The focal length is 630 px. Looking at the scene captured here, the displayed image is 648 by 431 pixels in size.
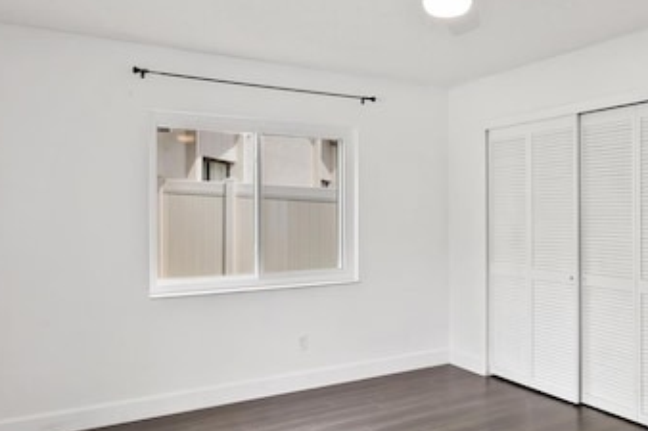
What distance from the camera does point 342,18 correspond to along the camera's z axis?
3.64m

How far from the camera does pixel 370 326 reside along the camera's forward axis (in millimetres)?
5040

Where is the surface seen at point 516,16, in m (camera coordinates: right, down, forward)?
(1.08, -1.11, 3.45)

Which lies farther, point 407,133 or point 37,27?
point 407,133

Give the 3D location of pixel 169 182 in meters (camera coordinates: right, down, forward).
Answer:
(-1.02, -0.21, 4.48)

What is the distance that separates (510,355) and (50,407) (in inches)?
125

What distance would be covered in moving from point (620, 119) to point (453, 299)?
2.18m

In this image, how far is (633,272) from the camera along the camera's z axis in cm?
369

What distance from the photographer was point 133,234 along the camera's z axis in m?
4.28

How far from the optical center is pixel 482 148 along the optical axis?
5001 millimetres

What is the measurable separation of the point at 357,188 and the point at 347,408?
5.61ft

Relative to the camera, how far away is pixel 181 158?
4531mm

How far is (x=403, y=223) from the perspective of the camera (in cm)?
518

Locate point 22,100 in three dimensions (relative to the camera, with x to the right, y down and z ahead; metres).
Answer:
(-1.73, -0.66, 4.03)

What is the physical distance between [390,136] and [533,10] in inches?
76.8

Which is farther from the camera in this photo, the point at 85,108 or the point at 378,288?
the point at 378,288

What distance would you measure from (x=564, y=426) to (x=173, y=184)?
3033mm

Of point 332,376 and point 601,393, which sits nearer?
point 601,393

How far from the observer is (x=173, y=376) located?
436 cm

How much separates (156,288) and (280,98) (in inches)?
63.3

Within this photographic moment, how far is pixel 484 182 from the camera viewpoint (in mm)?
4983
